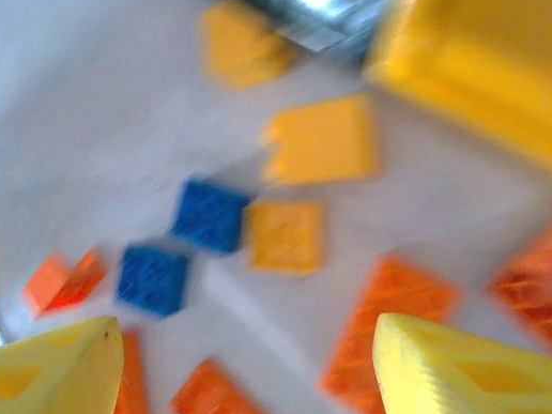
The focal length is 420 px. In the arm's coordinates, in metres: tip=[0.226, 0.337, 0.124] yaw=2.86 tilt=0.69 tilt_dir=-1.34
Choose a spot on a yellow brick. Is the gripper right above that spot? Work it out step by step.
Yellow brick: at (324, 140)
Going straight down, the gripper lands at: (336, 281)
Gap right in the picture ≈ 0.004 m
Gap up in the picture ≈ 0.059 m
Picture right, in the arm's axes = (cos(yaw), sin(yaw)) = (cos(2.86), sin(2.86)) = (-0.961, 0.278)
Picture up, in the arm's axes = (-sin(yaw), cos(yaw)) = (-0.278, -0.961)
Move = gap right × picture right + gap up × picture up = 0.004 × (-0.961, 0.278) + 0.059 × (-0.278, -0.961) = (-0.020, -0.056) m
Goal = tip + move = (0.226, 0.337) + (-0.020, -0.056) = (0.206, 0.281) m
Length of the move = √((-0.020)² + (-0.056)²) = 0.059 m
Lined up (within 0.02 m)? 0.059 ≥ 0.02, so no
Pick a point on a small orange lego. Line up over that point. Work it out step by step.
Small orange lego: at (400, 289)
Going straight down, the gripper lands at: (336, 281)
Gap right in the picture ≈ 0.028 m
Gap up in the picture ≈ 0.000 m
Picture right, in the arm's axes = (cos(yaw), sin(yaw)) = (cos(2.86), sin(2.86)) = (-0.961, 0.278)
Picture up, in the arm's axes = (-sin(yaw), cos(yaw)) = (-0.278, -0.961)
Move = gap right × picture right + gap up × picture up = 0.028 × (-0.961, 0.278) + 0.000 × (-0.278, -0.961) = (-0.027, 0.008) m
Goal = tip + move = (0.226, 0.337) + (-0.027, 0.008) = (0.199, 0.345) m
Length of the move = √((-0.027)² + 0.008²) = 0.028 m
Already lined up (within 0.02 m)? 0.028 ≥ 0.02, so no
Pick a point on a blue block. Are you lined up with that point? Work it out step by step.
Blue block: at (151, 285)
Going straight down, the gripper lands at: (336, 281)
Gap right in the picture ≈ -0.092 m
Gap up in the picture ≈ -0.004 m
Picture right, in the arm's axes = (cos(yaw), sin(yaw)) = (cos(2.86), sin(2.86)) = (-0.961, 0.278)
Picture up, in the arm's axes = (-sin(yaw), cos(yaw)) = (-0.278, -0.961)
Move = gap right × picture right + gap up × picture up = -0.092 × (-0.961, 0.278) + (-0.004) × (-0.278, -0.961) = (0.090, -0.022) m
Goal = tip + move = (0.226, 0.337) + (0.090, -0.022) = (0.316, 0.315) m
Length of the move = √(0.090² + (-0.022)²) = 0.093 m
Lined up (within 0.02 m)? 0.093 ≥ 0.02, so no
